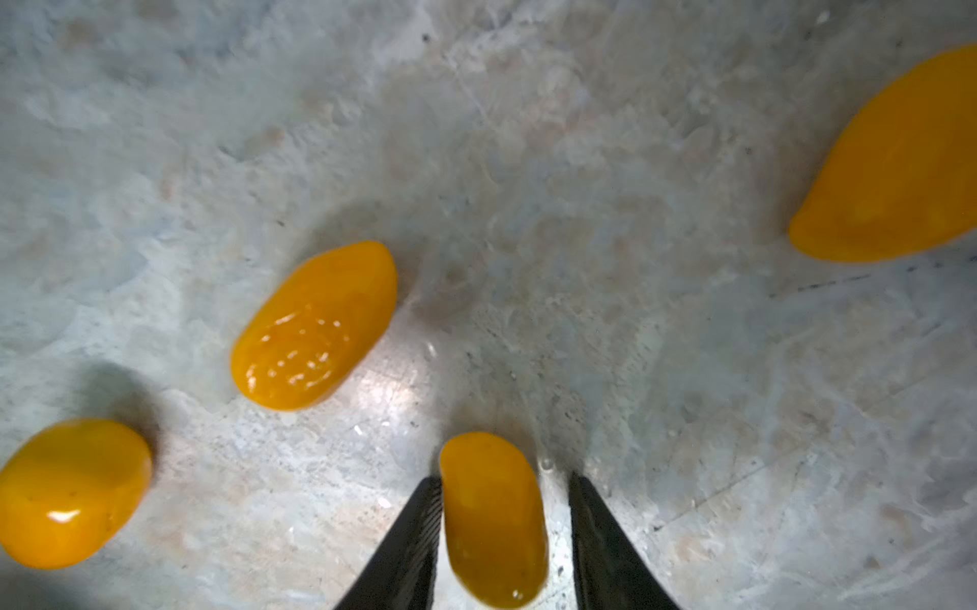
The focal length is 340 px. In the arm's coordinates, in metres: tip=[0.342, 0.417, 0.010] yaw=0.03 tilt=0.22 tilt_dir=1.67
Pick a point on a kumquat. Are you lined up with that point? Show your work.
Kumquat: pixel (493, 519)
Where the gripper would land: (498, 497)
Gap right in the image: about -0.001 m
Gap up in the image: about 0.009 m, ignoring height (the point only appears below the landing spot because of the viewpoint)
Image right, in the arm's axes = (cos(yaw), sin(yaw)) = (cos(0.03), sin(0.03)) = (1.000, 0.030)
Image up, in the arm's axes = (-sin(yaw), cos(yaw)) = (-0.030, 1.000)
Move = gap right * image right + gap up * image up = -0.001 * (1.000, 0.030) + 0.009 * (-0.030, 1.000) = (-0.001, 0.009) m
New position = tip + move = (0.342, 0.417) + (-0.001, 0.009) = (0.341, 0.426) m
Distance to move = sqrt((-0.001)^2 + 0.009^2) = 0.009 m
Lined up (within 0.02 m)? 0.009 < 0.02, so yes
